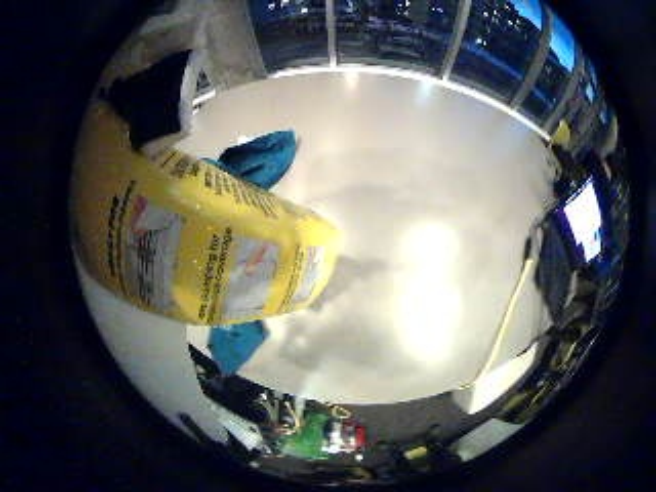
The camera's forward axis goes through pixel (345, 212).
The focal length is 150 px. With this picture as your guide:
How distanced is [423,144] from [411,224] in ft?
0.727

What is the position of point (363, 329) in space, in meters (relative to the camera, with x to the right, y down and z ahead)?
(0.023, 0.189, 0.196)

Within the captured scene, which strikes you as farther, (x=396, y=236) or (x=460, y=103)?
(x=460, y=103)

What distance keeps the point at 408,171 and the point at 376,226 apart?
0.147 metres

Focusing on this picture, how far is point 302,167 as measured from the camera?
32.4 centimetres

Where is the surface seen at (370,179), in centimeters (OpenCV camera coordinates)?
(4.3, -5.3, 31.0)

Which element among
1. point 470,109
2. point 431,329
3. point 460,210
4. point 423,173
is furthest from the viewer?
point 470,109

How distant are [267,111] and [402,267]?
1.885ft

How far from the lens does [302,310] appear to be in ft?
0.686

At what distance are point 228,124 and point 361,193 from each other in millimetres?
526

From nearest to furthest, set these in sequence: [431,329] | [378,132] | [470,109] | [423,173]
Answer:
[431,329] < [423,173] < [378,132] < [470,109]

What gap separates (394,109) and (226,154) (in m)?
0.471

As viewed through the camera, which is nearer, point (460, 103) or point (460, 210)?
point (460, 210)

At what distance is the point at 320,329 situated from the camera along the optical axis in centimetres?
19.7

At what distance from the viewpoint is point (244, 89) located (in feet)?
1.751

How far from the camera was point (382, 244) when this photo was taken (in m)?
0.254

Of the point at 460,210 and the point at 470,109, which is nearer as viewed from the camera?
the point at 460,210

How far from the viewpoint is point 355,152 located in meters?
0.340

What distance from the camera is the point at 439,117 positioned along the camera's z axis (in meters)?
0.415

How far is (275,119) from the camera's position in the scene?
401mm

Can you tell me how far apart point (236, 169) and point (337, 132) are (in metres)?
0.255

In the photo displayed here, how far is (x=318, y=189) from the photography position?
29.9cm

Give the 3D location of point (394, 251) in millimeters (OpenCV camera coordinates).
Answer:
(77, 77, 249)
